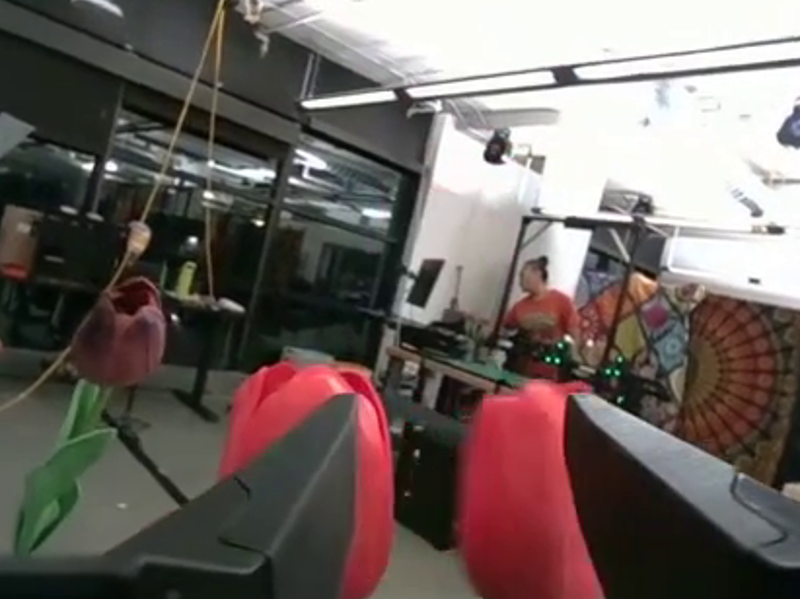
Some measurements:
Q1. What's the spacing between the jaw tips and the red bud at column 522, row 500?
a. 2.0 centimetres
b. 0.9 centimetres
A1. a

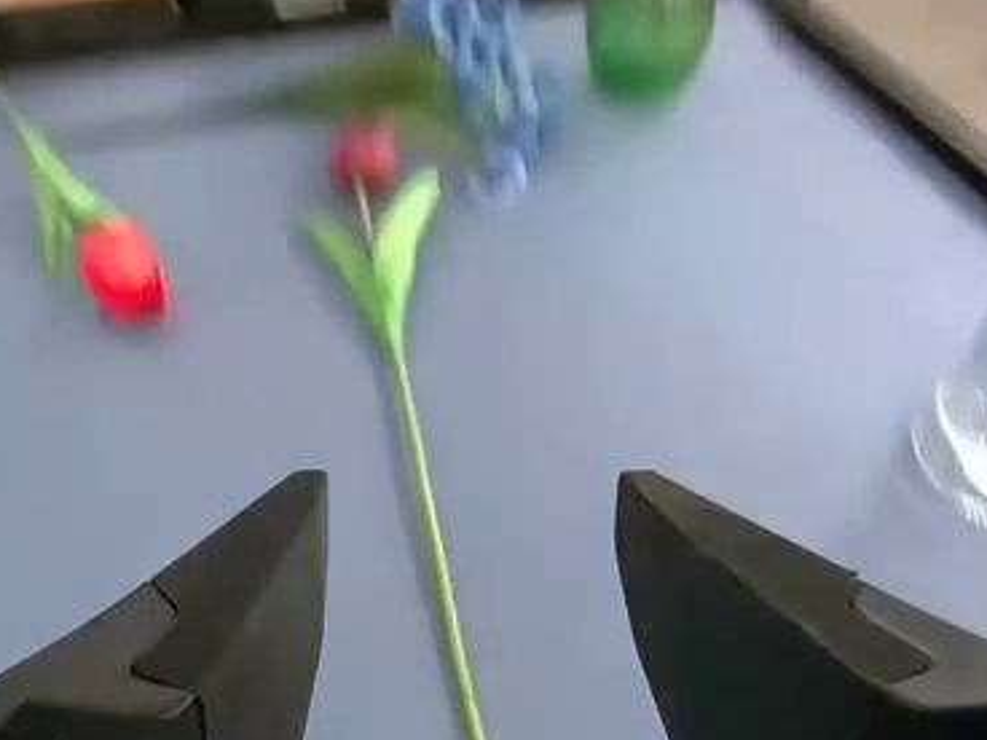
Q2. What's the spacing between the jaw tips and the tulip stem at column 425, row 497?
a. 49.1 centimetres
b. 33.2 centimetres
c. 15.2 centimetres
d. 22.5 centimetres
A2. d

